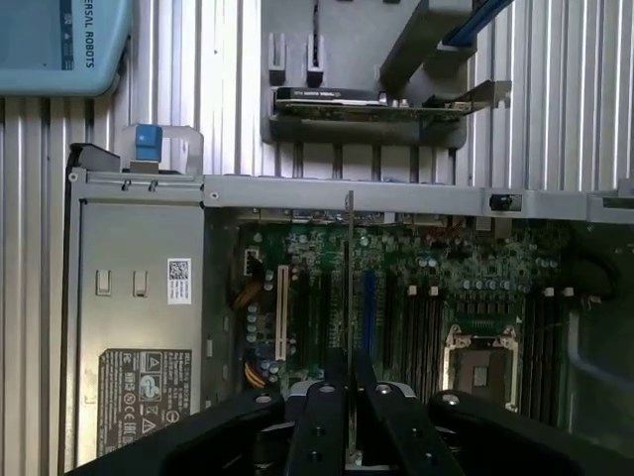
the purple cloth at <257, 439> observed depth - not in the image
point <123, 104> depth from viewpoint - 37.3 centimetres
